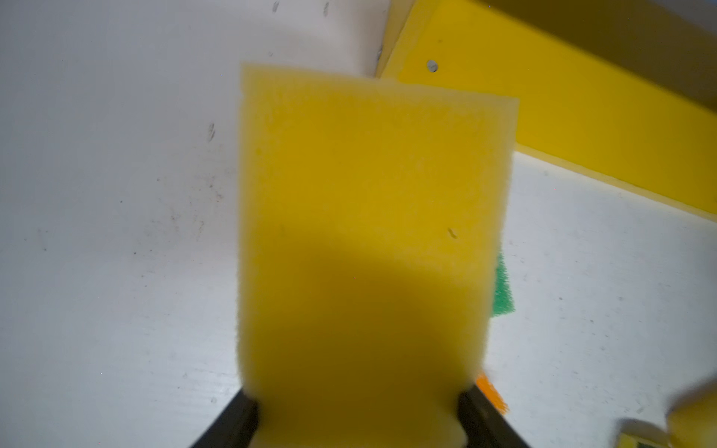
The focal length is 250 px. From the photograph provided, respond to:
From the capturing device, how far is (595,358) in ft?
0.754

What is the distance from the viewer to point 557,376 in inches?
8.66

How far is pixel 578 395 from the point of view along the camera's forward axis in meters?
0.222

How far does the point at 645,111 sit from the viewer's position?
25.5 centimetres

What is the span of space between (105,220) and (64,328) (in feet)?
0.208

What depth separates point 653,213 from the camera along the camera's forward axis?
0.262m

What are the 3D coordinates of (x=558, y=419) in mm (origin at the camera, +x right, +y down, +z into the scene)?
(173, 162, 216)

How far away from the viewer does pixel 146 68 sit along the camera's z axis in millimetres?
175

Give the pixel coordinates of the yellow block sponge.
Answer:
[368,213]

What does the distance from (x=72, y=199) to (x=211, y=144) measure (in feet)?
0.288

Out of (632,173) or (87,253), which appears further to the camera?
(632,173)

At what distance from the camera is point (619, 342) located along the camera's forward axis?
23.7 cm

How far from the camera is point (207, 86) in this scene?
18.2 centimetres

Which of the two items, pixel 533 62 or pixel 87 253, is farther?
pixel 533 62

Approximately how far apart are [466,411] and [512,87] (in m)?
0.247

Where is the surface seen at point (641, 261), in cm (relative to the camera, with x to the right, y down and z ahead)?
(28.5, 4.0, 25.2)

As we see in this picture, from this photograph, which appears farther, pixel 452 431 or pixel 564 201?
pixel 564 201

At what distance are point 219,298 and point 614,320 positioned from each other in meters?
0.346
